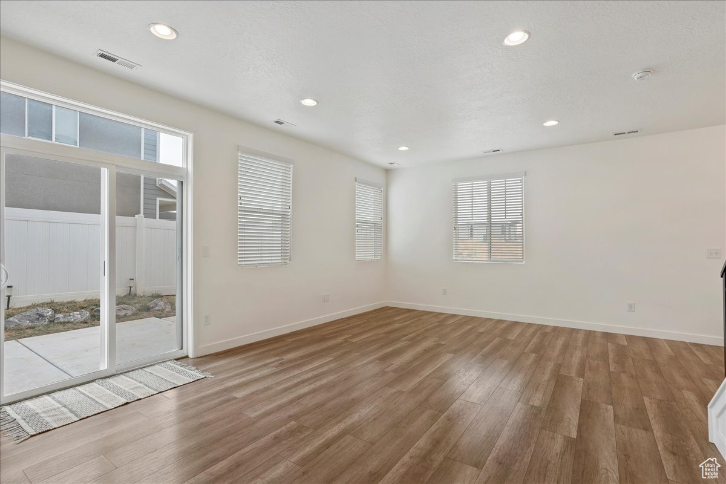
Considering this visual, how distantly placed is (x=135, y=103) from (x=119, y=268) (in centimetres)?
161

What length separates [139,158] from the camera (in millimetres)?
3441

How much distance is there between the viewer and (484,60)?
284 centimetres

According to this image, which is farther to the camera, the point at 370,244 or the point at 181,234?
the point at 370,244

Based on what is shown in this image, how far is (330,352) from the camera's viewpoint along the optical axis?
156 inches

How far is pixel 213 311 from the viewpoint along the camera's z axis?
3947 millimetres

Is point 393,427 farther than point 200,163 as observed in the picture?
No

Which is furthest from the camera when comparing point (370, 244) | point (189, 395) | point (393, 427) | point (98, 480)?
point (370, 244)

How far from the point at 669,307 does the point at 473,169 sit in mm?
3421

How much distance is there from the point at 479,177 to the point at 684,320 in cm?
346

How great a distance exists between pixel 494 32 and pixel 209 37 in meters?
2.10

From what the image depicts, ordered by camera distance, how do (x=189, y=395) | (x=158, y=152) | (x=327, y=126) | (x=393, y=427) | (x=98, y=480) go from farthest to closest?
1. (x=327, y=126)
2. (x=158, y=152)
3. (x=189, y=395)
4. (x=393, y=427)
5. (x=98, y=480)

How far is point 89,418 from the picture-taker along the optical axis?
2.46 meters

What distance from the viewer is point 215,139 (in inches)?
157

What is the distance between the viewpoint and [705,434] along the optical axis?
225 centimetres

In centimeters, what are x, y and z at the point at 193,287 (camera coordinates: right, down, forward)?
(-186, 50, 375)

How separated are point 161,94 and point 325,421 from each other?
3494 mm

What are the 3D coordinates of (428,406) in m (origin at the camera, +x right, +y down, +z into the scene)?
(0.51, 1.28, 2.66)

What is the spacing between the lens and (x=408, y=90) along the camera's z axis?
134 inches

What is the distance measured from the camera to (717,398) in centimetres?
216

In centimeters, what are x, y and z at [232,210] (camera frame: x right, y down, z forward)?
(-160, -38, 418)

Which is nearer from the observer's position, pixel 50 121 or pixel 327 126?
pixel 50 121

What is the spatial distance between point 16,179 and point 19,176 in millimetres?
34
